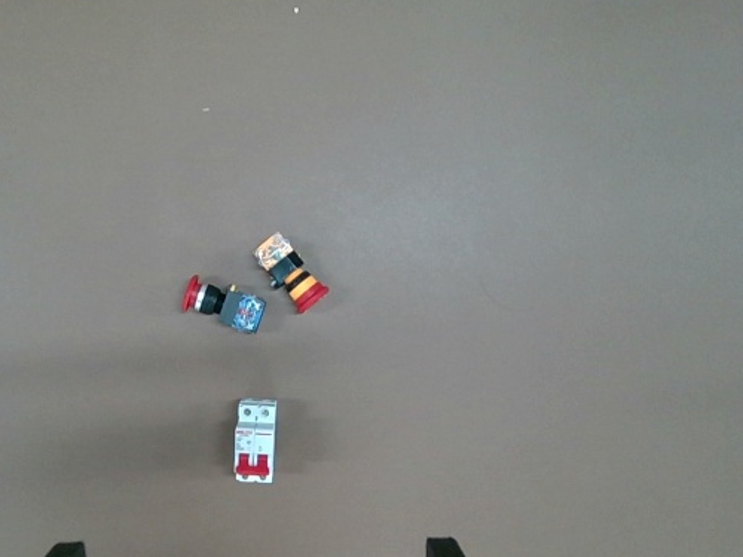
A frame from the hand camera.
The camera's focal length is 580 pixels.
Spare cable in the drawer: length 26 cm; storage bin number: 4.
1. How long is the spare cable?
26 cm
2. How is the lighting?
Soft and a bit dim, with faint shadows
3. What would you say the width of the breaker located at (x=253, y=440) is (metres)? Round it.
0.04 meters
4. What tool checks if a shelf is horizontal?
A spirit level
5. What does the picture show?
Two red mushroom-head push buttons and a white circuit breaker with a red switch lie on a plain surface, with dark gripper tips at the bottom edge.
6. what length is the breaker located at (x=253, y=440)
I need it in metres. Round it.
0.08 meters
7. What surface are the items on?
They are on a plain, smooth grey-brown surface.
